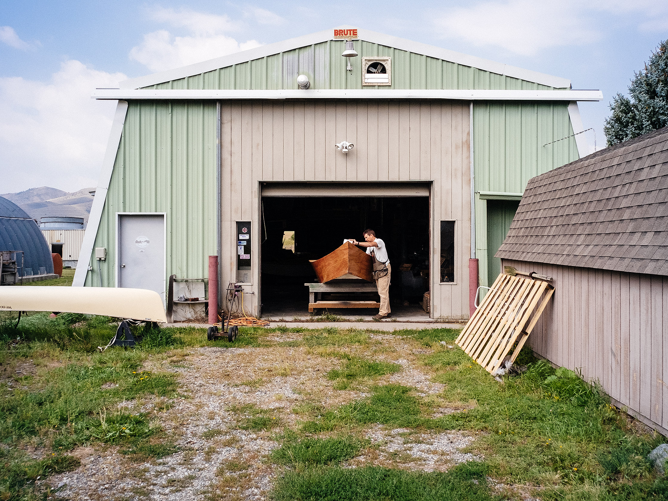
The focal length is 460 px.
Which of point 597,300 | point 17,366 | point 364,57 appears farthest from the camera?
point 364,57

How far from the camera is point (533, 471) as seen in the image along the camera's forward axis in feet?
11.6

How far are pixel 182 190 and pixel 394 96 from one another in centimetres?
511

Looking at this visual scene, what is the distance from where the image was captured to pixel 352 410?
4.92m

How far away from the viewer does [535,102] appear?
1023 cm

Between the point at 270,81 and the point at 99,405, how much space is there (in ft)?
24.8

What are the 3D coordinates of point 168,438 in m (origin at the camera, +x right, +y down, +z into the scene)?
(-1.53, 1.74, 4.33)

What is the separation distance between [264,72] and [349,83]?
1.89 meters

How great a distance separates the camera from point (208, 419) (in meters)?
4.81

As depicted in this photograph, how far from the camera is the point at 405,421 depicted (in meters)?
4.64

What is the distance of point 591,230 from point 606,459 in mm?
2632

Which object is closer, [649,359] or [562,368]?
[649,359]

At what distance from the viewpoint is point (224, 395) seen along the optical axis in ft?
18.2

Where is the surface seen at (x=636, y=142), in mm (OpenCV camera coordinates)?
(3489, -1242, 5187)

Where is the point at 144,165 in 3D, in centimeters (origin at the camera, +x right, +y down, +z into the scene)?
(-422, -189, 1042)

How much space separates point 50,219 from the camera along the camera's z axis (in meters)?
34.2

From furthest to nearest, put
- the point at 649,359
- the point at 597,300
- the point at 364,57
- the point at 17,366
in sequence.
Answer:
the point at 364,57, the point at 17,366, the point at 597,300, the point at 649,359

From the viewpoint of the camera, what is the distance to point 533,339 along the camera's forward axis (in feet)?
22.4

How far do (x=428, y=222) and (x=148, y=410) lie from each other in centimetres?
1062

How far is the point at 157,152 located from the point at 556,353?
29.3 feet

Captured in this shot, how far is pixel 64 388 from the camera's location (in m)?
5.55

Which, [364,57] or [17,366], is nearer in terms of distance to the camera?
[17,366]
